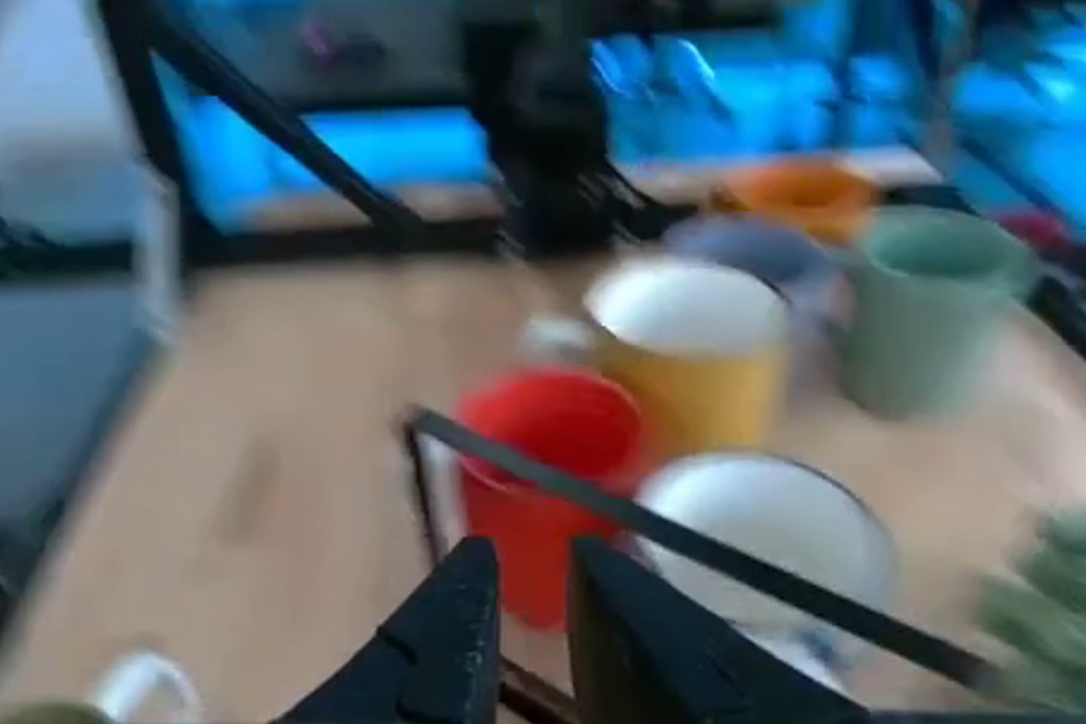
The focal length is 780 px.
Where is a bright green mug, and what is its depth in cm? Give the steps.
Pixel: (919, 298)
Endpoints: (861, 403), (972, 215)
Apparent span = √((972 − 861)² + (403 − 215)²) = 218 px
Real span ≈ 12.6 cm
Distance = focal length × real span / apparent span = 780 × 12.6 / 218 = 45.1 cm
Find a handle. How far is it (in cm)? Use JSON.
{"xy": [142, 672], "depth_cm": 34.1}
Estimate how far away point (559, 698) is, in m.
0.356
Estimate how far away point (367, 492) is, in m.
0.524
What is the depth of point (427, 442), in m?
0.310
